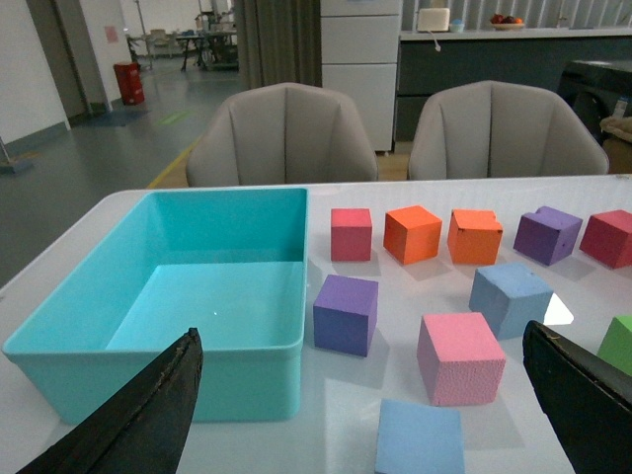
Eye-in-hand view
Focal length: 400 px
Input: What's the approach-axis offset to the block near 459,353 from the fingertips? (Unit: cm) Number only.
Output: 17.2
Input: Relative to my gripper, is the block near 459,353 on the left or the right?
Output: right
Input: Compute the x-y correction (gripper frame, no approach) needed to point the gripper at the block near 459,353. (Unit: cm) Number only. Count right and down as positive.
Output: 11.8, 18.7
